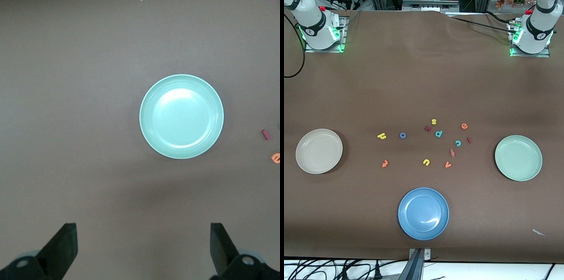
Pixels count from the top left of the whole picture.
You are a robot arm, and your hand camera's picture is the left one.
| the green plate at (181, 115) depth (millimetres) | 546 |
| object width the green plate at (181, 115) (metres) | 0.196 |
